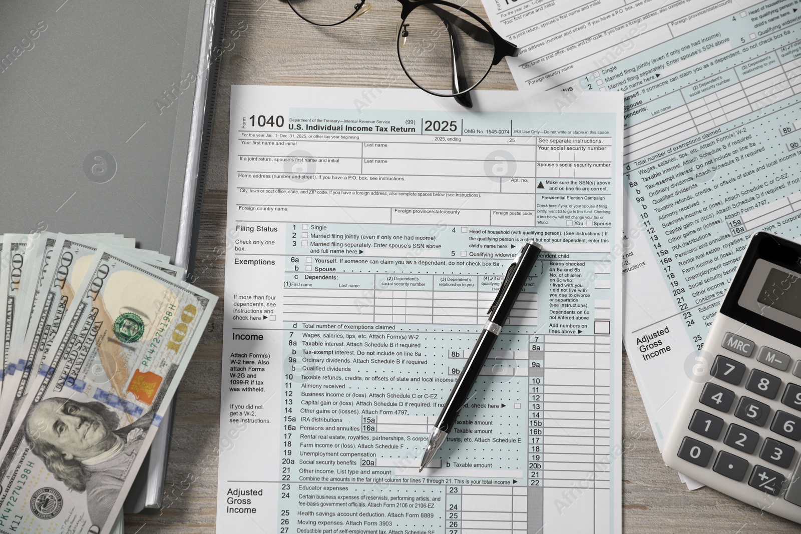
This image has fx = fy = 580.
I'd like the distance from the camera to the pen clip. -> approximately 32.5 centimeters
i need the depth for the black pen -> approximately 31.9 centimeters
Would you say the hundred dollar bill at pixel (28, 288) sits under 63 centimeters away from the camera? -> yes
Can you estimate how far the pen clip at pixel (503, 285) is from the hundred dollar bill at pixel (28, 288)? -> approximately 25.5 centimeters
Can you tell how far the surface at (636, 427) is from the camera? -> approximately 32.3 centimeters
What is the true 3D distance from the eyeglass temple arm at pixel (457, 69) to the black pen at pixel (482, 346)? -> approximately 15.6 centimeters
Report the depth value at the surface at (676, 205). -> approximately 33.0 centimeters
